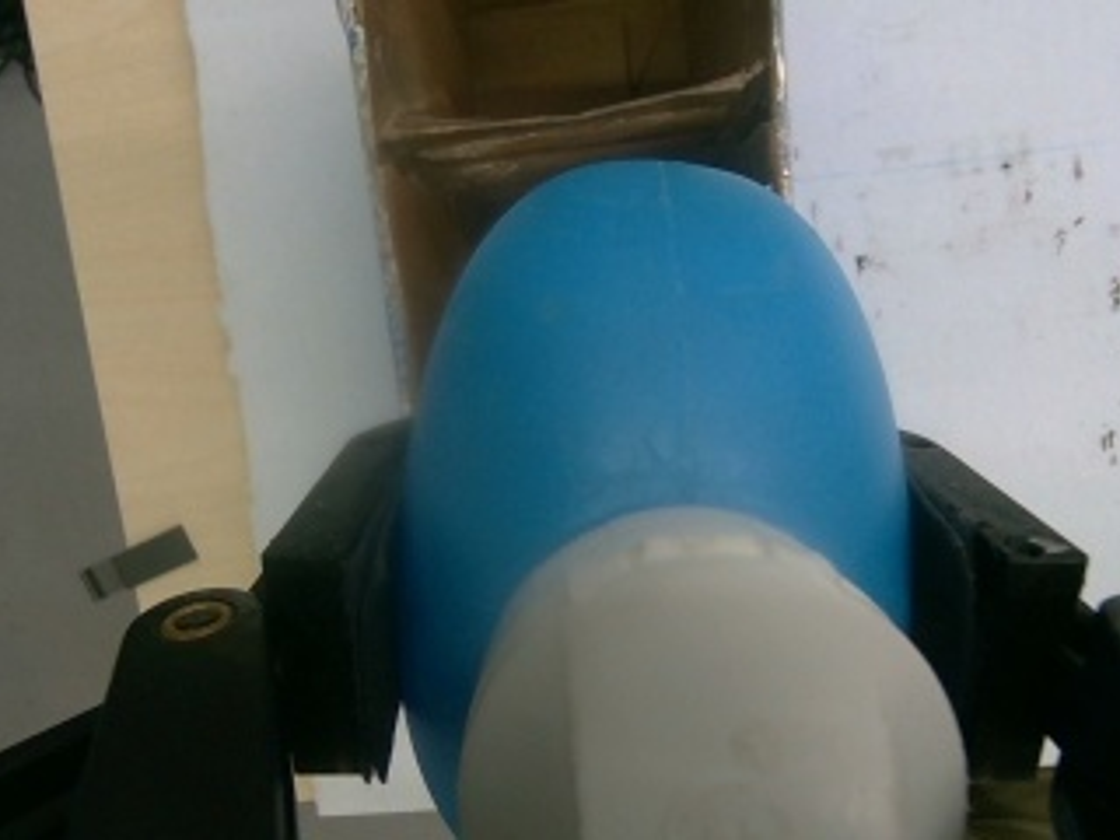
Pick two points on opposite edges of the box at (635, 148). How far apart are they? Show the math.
True size ≈ 10.3 cm
Edges: (380, 195), (783, 122)
Apparent size = √((783 - 380)² + (195 - 122)²) = 410 px
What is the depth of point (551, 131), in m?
0.211
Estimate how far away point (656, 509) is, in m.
0.072
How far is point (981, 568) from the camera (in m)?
0.077
